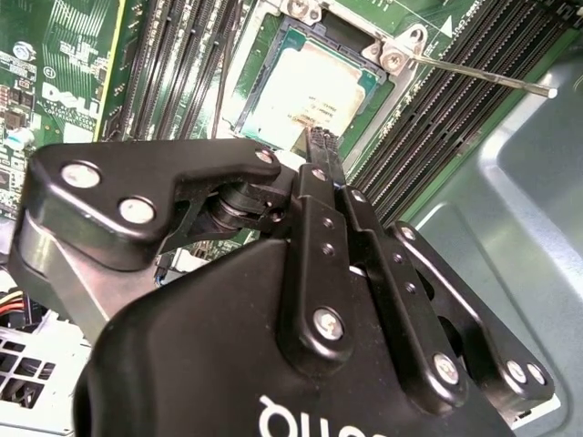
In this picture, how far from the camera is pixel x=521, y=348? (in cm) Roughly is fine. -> About 10 cm from the camera.
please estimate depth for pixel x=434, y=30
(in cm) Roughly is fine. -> That's 15 cm.
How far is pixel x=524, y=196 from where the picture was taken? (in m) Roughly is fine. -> Approximately 0.16 m.
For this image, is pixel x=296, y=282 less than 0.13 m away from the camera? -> yes
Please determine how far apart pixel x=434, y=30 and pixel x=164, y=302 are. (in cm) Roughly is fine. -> They're about 15 cm apart.
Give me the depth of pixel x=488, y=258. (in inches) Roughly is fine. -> It's about 6 in away.
